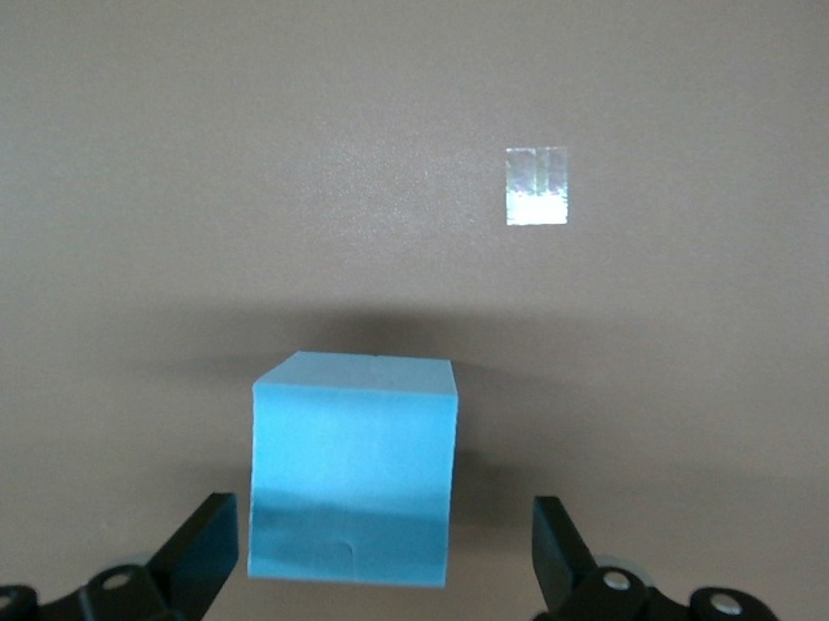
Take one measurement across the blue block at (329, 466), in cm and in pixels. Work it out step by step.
Real size ≈ 5.8 cm
Edge pixels: (252, 463), (450, 473)
Size in pixels = √((450 − 252)² + (473 − 463)²) = 198 px
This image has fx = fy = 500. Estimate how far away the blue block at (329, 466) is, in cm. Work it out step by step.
Distance = focal length × real size / size in pixels = 500 × 5.8 / 198 = 14.6 cm
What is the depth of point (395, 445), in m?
0.146
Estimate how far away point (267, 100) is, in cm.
20.0
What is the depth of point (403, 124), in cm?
20.1
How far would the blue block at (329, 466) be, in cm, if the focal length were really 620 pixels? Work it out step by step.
Distance = focal length × real size / size in pixels = 620 × 5.8 / 198 = 18.2 cm
